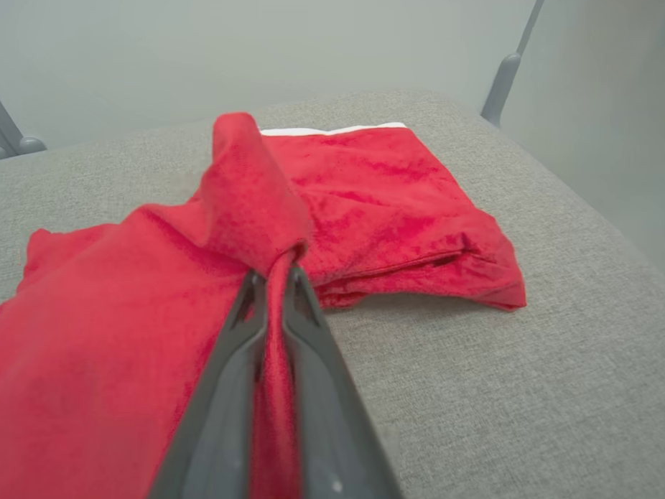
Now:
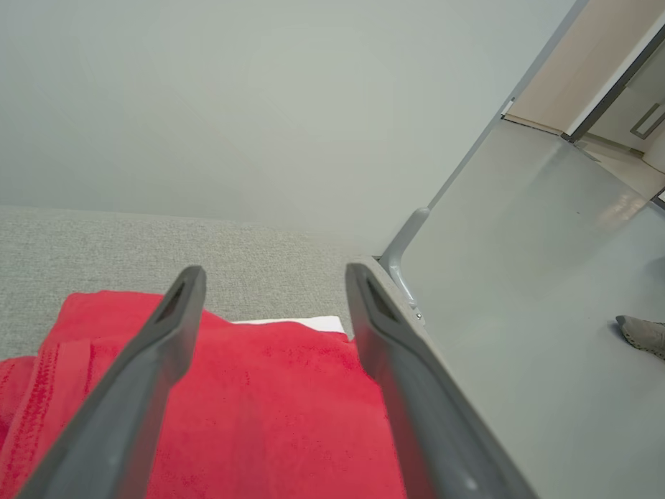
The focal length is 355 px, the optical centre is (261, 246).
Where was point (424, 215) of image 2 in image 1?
[515, 63]
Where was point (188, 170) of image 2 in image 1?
[255, 87]
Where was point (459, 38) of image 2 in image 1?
out of view
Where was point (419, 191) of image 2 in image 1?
[502, 34]
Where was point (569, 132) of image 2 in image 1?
out of view
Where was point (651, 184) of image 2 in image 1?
out of view
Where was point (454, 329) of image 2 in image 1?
[585, 184]
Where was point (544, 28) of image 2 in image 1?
out of view
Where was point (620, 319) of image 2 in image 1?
out of view
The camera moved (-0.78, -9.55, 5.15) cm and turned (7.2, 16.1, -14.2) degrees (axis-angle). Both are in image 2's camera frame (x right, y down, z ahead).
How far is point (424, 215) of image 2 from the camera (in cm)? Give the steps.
In image 1: (515, 63)
Lens distortion: too large to triangulate
Estimated depth ≈ 79.7 cm
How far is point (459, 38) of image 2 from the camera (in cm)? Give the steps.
In image 1: out of view, so can't triangulate
Estimated depth ≈ 54.3 cm
